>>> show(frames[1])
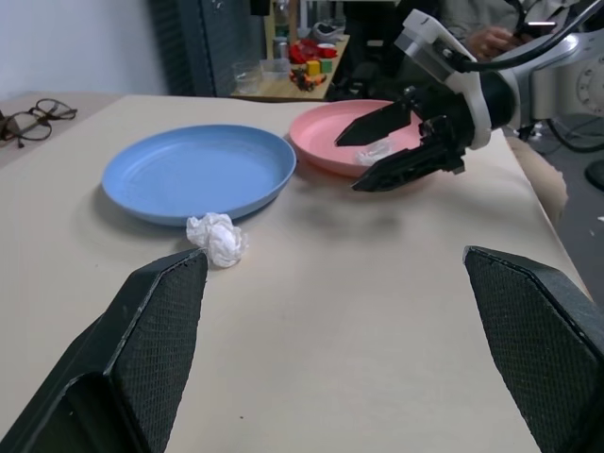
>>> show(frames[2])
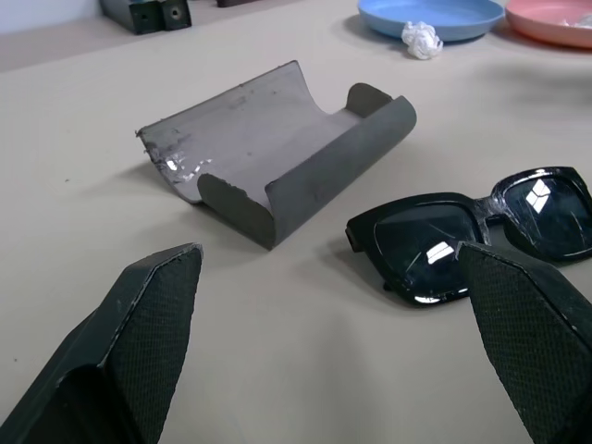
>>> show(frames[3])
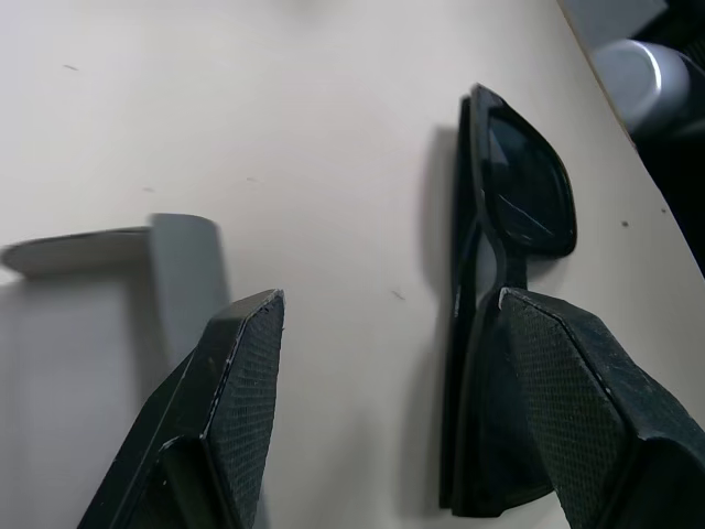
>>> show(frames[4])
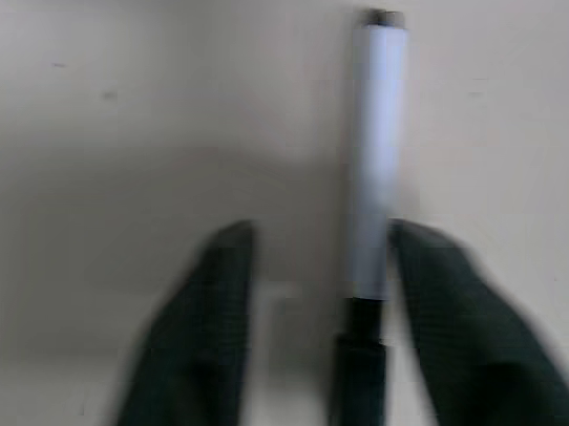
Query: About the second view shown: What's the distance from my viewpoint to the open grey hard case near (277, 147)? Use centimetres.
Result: 26.7 centimetres
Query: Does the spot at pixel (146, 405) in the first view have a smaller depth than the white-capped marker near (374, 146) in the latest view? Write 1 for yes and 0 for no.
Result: 1
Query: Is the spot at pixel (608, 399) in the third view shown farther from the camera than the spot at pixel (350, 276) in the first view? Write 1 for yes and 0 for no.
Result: 0
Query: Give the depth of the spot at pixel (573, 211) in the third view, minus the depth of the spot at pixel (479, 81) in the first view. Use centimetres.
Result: -12.7 centimetres
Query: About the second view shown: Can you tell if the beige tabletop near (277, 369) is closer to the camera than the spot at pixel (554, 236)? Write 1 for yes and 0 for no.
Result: 1
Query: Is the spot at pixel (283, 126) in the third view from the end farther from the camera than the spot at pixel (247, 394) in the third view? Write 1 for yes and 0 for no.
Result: 1
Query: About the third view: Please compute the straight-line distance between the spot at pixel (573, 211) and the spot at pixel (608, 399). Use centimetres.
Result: 12.0 centimetres
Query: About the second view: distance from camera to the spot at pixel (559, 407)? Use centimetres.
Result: 6.3 centimetres
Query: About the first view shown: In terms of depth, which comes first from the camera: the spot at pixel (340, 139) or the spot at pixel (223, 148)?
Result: The spot at pixel (340, 139)
